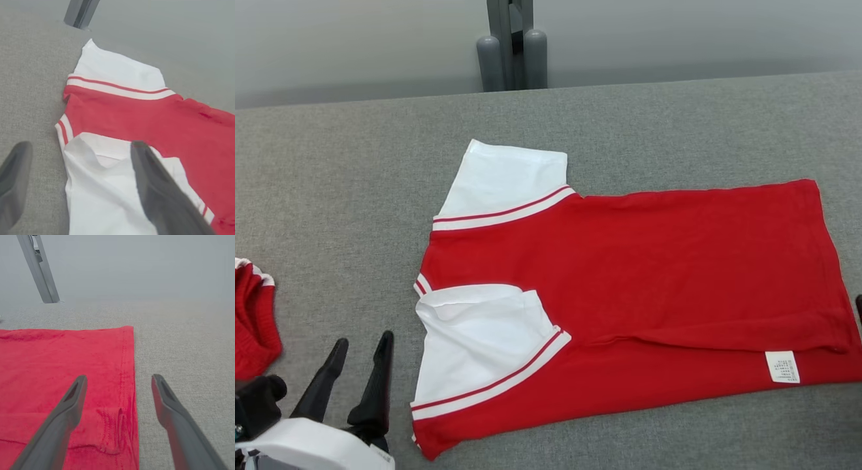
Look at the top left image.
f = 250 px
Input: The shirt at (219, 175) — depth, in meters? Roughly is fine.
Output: Close to 0.29 m.
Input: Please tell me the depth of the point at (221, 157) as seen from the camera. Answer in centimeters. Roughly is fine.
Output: Depth: 31 cm.
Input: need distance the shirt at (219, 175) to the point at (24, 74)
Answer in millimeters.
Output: Best guess: 239 mm.
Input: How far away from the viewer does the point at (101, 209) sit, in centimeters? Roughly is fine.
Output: The point at (101, 209) sits about 19 cm away.
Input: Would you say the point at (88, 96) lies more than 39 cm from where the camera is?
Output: no
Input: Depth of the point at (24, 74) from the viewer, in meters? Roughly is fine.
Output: It's about 0.26 m away.
